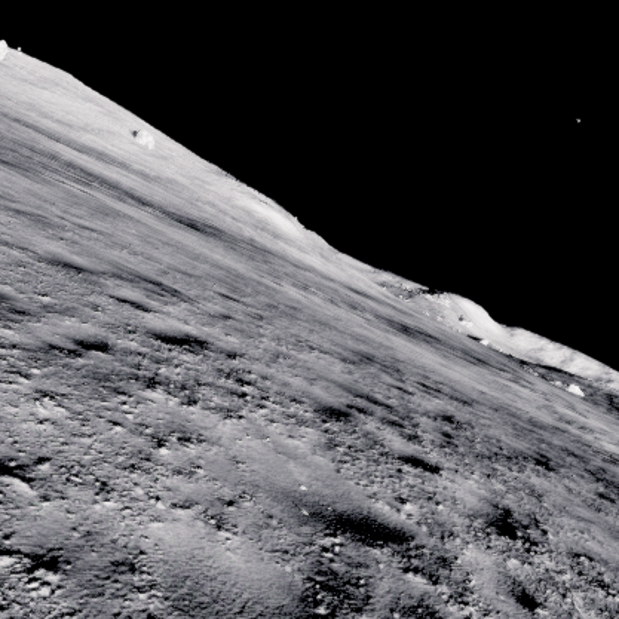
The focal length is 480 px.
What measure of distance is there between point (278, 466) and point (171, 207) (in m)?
34.1

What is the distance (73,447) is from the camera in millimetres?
2584

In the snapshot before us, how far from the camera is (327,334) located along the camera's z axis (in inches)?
473

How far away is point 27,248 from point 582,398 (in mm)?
76372

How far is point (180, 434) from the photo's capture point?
3.40m

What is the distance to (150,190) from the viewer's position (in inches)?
1590

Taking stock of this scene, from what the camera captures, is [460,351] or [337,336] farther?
[460,351]

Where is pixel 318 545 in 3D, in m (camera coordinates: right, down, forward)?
(0.05, 1.51, 2.94)

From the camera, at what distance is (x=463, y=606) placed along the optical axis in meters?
3.16

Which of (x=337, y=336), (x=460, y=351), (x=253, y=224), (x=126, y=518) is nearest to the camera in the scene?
(x=126, y=518)

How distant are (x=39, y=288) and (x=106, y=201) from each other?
13.5m

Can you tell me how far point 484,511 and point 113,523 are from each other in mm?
4300

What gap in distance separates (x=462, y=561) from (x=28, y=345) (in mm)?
3842

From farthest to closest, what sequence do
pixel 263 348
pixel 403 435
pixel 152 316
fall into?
pixel 263 348, pixel 403 435, pixel 152 316

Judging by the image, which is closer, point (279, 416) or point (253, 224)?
point (279, 416)

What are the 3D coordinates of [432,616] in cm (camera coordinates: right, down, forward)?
(74, 188, 286)

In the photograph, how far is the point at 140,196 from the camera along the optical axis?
97.6ft

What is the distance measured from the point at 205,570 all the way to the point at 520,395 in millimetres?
23835

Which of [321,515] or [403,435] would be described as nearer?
[321,515]

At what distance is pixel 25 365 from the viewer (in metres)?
3.18

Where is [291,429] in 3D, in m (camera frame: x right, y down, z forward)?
(-0.19, 1.20, 4.64)

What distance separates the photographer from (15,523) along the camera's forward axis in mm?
1873

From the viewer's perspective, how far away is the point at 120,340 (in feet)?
15.1
